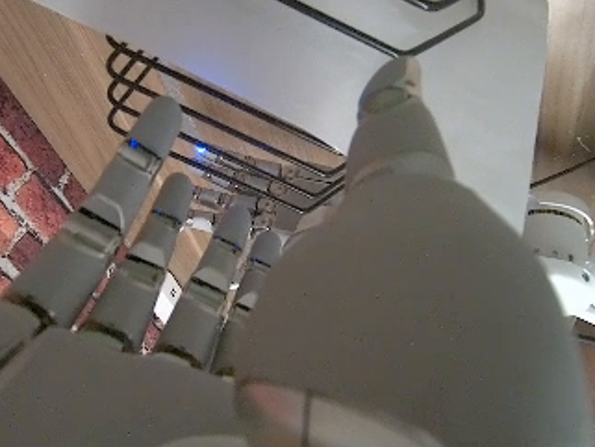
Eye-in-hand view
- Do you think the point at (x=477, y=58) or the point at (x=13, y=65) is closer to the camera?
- The point at (x=477, y=58).
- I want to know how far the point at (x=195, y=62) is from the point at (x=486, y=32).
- Around 0.146 m.
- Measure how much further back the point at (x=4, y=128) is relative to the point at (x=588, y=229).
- Around 0.154 m.
